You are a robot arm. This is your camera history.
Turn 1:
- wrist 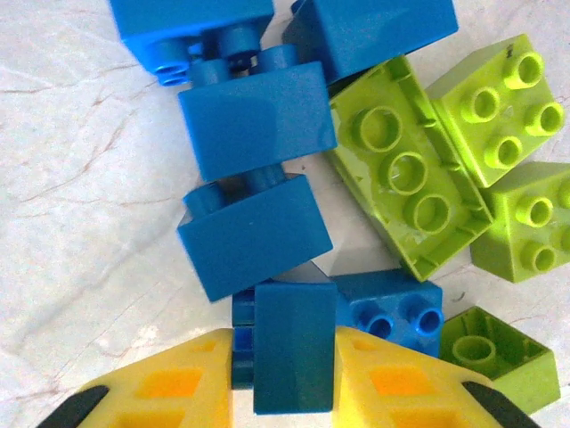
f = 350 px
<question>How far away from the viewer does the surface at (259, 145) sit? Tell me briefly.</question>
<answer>0.08 m, roughly.</answer>
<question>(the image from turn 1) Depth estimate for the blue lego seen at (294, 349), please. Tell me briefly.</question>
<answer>About 0.08 m from the camera.</answer>
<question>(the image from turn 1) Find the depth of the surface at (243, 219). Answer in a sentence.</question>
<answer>It's roughly 0.08 m from the lens.</answer>
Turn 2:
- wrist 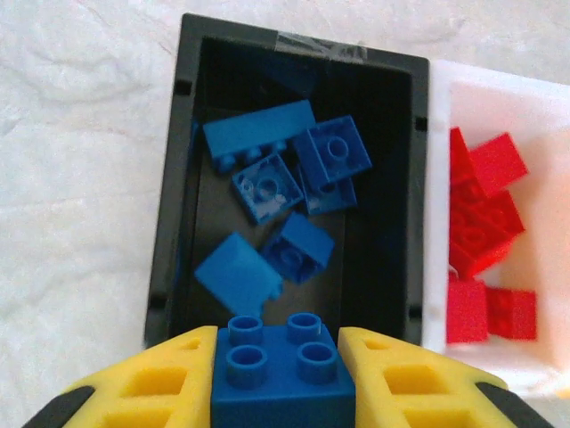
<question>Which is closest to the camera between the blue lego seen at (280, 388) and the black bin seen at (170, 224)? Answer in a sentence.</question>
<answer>The blue lego is nearer the lens.</answer>
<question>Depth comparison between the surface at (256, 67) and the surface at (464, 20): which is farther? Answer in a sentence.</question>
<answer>The surface at (464, 20) is farther.</answer>
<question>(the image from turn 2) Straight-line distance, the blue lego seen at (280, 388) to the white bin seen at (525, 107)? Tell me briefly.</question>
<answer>Around 0.21 m.</answer>
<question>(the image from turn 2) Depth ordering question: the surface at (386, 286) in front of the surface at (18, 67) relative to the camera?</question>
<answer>Yes</answer>
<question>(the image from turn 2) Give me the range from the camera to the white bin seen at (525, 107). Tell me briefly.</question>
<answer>About 0.19 m.</answer>
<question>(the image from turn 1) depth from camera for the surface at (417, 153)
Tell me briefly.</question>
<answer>About 0.10 m from the camera.</answer>
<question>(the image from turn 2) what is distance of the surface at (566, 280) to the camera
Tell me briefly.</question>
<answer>Maybe 0.21 m.</answer>
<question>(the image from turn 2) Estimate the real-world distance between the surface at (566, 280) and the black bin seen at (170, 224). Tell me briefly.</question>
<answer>Somewhere around 0.23 m.</answer>
